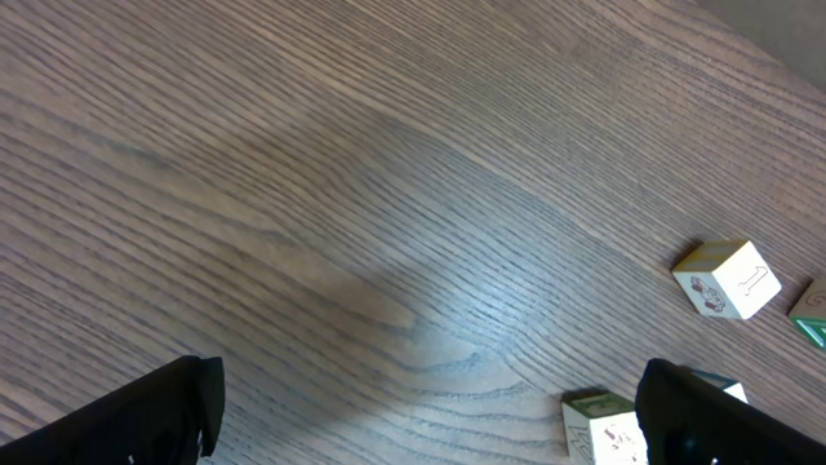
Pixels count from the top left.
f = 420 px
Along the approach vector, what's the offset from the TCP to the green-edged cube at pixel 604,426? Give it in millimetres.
Something like 66 millimetres.
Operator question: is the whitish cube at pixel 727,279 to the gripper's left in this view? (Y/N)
N.
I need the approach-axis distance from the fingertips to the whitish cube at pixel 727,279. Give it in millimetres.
Approx. 110 millimetres.
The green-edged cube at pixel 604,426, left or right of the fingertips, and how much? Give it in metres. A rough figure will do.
Something like 0.09 metres right.
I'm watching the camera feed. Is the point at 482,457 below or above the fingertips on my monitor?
In the photo, the point at 482,457 is below the fingertips.
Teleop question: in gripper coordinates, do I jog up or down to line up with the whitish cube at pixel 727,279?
Move the gripper down.
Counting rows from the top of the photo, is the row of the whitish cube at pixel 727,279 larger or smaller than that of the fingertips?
The row number is smaller for the whitish cube at pixel 727,279.
